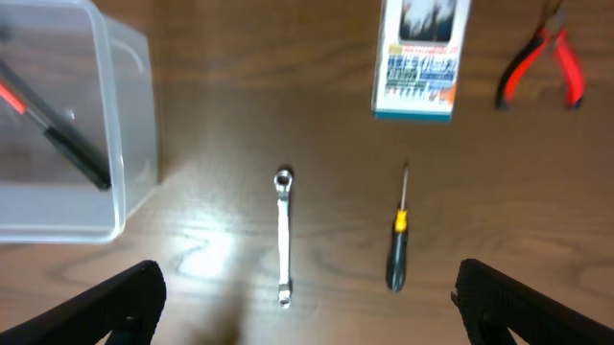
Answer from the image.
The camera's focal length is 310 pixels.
### Would a sideways shift to the camera's left take the gripper toward or away from the black handle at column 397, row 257?
a) away from b) toward
a

### Which way should the gripper move sideways to back away from the black handle, left or right, from the camera's view?
a) right b) left
b

